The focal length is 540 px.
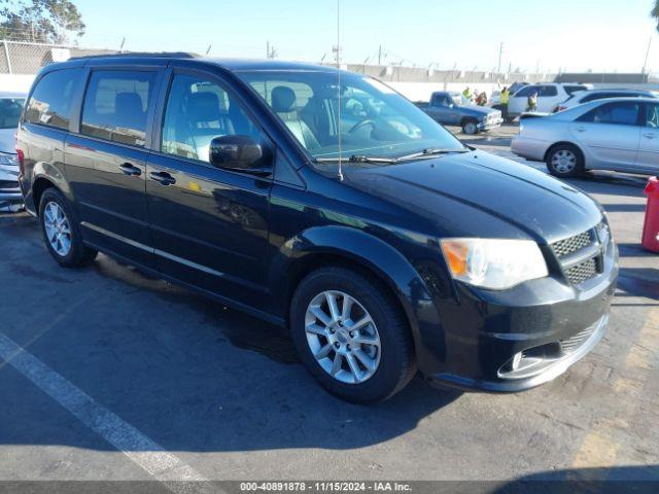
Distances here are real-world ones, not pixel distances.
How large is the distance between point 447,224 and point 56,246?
4354 millimetres

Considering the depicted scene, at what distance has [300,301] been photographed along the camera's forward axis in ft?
10.6

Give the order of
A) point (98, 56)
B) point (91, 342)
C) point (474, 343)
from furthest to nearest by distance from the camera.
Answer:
point (98, 56) → point (91, 342) → point (474, 343)

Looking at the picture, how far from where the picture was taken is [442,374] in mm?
2783

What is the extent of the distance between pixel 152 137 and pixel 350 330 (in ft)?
6.91

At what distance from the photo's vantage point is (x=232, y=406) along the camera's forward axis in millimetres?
3164

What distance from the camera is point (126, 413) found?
3.09 meters

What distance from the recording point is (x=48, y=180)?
17.2 feet

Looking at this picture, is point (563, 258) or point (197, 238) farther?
point (197, 238)

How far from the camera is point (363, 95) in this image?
416 cm

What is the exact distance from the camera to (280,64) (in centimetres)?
408

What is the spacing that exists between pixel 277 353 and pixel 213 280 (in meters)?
0.67

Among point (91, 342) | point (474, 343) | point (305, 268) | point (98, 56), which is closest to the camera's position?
point (474, 343)

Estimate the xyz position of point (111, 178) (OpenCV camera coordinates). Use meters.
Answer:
(-1.74, -0.55, 4.34)

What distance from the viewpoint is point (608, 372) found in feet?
11.6

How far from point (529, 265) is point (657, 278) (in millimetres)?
3374

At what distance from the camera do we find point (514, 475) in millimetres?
2615

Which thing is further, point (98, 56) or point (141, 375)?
point (98, 56)

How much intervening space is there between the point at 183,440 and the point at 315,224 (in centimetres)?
135

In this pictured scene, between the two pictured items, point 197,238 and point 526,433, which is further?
point 197,238

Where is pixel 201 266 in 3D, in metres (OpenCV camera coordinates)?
(-0.90, 0.13, 3.81)

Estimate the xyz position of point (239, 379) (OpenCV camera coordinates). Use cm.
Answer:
(-57, 84, 344)

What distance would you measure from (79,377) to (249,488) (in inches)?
61.4
